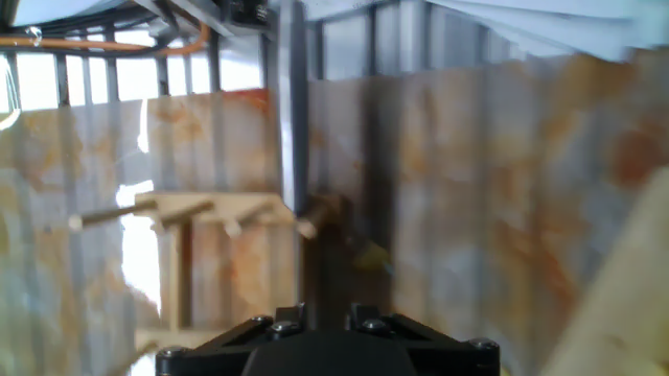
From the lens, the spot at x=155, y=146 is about 36.5 cm away.
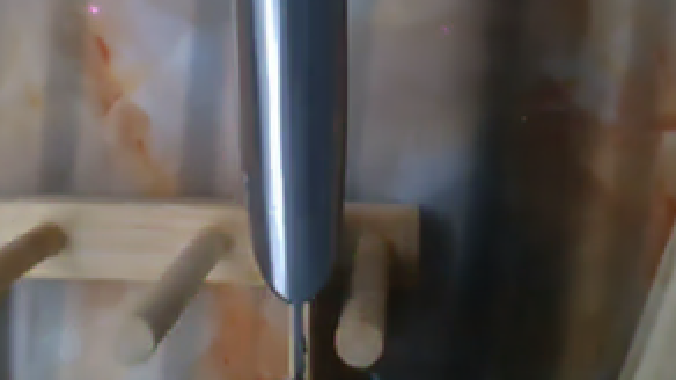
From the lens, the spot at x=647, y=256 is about 29.0 cm away.
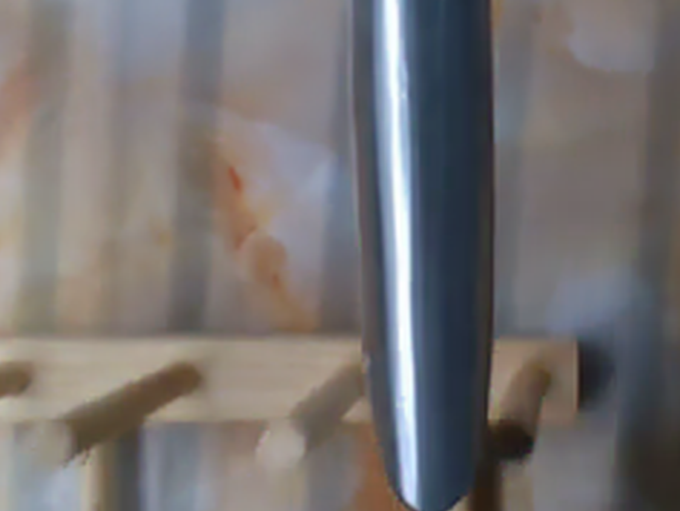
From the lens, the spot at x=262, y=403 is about 33.4 cm away.
